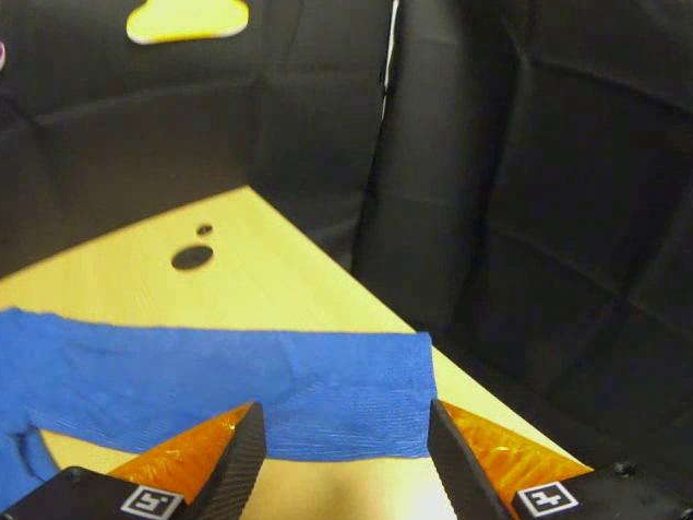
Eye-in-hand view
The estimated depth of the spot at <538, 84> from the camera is 44 cm.
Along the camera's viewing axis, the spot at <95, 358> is 21 cm out.
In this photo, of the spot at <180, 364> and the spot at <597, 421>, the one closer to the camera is the spot at <180, 364>.
